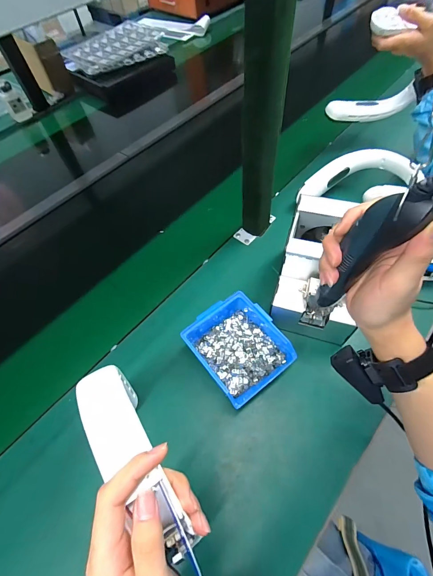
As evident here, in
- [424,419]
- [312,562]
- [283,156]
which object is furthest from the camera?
[283,156]

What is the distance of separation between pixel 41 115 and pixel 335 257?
1198mm

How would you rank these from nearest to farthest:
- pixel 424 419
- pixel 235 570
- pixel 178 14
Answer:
pixel 424 419, pixel 235 570, pixel 178 14

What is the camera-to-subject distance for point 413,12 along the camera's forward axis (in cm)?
50.9

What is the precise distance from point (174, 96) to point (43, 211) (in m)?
1.148

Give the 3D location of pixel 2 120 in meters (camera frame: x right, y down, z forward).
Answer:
(-0.732, -0.574, 0.978)

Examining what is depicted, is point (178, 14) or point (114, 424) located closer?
point (114, 424)

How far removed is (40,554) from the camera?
1.255ft

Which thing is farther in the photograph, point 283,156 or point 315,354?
point 283,156

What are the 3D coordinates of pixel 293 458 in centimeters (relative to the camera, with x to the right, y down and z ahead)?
(10.7, 23.7, 39.8)

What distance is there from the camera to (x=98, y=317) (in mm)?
599

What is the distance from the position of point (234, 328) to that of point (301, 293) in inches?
4.83

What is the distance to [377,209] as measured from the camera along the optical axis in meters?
0.237

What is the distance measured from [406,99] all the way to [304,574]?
3.133ft

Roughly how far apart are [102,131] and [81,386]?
4.281 feet

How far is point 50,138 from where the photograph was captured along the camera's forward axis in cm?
105.7

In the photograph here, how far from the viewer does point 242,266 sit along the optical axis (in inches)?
22.35

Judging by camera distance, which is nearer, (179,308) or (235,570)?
(235,570)

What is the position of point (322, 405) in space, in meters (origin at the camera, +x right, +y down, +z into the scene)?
(0.160, 0.178, 0.432)

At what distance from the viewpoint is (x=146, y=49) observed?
112.1 cm

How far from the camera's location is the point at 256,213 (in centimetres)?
55.3

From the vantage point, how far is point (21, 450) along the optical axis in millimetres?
419

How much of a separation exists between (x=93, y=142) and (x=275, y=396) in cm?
128.6
